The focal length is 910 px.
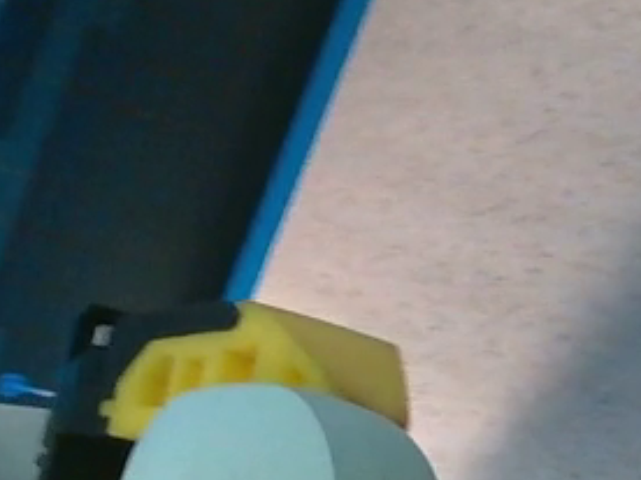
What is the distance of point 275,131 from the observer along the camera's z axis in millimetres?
728

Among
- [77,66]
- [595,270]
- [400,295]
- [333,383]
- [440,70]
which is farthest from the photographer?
[77,66]

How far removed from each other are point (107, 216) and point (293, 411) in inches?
22.78

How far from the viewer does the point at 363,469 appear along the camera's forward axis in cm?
12.0

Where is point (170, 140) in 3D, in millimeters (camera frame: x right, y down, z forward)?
(-113, -75, 691)

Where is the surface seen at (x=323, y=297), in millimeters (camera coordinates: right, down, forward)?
(2, 37, 584)

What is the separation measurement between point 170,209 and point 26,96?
134 millimetres

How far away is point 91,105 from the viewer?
2.165 feet

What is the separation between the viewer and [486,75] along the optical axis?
510mm

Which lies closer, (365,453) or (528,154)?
(365,453)

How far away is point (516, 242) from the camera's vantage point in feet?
1.457

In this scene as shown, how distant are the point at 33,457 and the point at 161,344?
56mm

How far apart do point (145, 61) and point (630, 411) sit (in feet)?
1.474

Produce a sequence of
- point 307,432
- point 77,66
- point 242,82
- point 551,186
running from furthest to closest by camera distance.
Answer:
point 242,82, point 77,66, point 551,186, point 307,432

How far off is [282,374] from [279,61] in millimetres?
585

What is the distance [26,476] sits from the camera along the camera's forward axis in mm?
207

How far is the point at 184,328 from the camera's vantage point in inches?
6.92

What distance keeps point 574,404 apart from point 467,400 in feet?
0.225

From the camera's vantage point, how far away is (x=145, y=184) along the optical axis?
68.9 centimetres

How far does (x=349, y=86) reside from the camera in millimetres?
648

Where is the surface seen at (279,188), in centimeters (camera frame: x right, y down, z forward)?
(-3.1, -4.0, 71.1)

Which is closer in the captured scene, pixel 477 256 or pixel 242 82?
pixel 477 256
